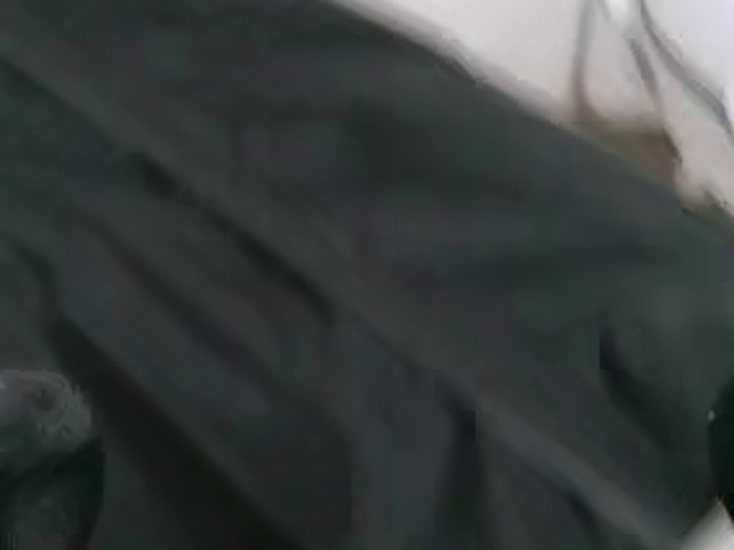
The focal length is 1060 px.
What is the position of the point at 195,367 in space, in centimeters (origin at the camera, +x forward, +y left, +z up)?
(26.2, 4.3, -2.3)

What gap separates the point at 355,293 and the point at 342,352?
0.064 ft

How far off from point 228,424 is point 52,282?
0.069 m

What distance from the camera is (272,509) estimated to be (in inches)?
9.23

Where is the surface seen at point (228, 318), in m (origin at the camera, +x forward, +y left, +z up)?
(0.272, 0.036, -0.011)

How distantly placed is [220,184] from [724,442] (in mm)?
221

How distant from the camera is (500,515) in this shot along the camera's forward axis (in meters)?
0.233

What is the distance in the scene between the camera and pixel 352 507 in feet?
0.773

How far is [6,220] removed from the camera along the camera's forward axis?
0.970 ft

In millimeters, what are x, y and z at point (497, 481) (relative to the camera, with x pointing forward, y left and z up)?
(238, -29, -47)

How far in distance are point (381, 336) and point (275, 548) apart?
63 mm

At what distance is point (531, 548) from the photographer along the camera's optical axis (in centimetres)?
22.7

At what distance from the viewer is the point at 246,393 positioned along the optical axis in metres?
0.257

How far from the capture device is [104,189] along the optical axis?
0.302 m

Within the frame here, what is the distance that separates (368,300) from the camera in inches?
10.80

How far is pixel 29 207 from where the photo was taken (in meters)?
0.298
